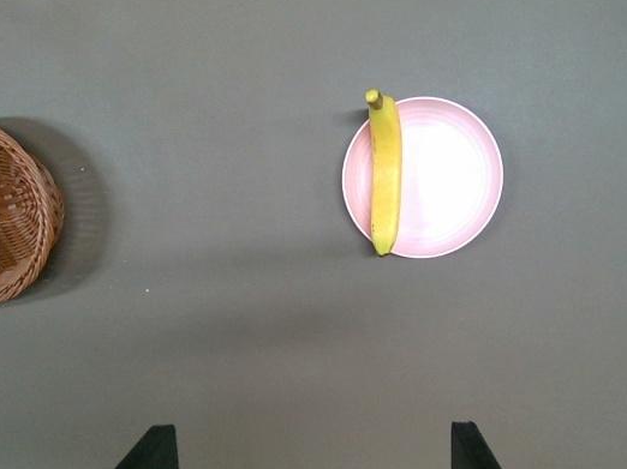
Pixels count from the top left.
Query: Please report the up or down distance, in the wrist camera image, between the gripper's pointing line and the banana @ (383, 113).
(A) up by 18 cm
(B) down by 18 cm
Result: A
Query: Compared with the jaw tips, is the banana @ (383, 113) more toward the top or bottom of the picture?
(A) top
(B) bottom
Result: A
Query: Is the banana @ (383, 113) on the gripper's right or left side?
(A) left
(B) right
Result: B
